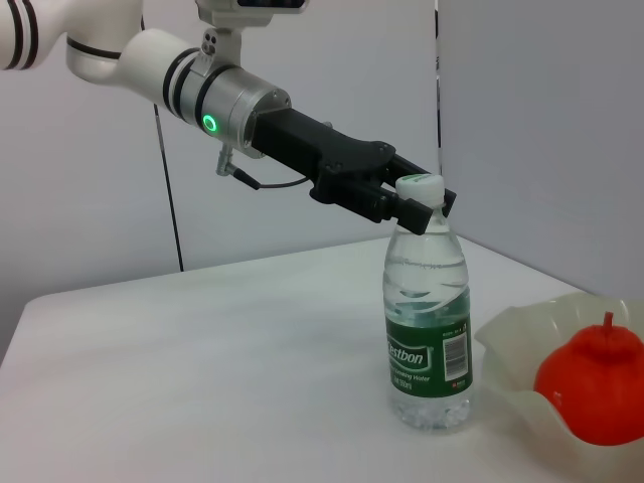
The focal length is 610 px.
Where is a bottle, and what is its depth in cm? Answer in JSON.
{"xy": [426, 291], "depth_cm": 41.3}
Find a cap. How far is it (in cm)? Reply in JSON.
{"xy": [426, 188], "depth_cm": 40.3}
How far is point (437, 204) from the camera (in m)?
0.408
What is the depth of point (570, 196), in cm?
66.4
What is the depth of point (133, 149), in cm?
78.6
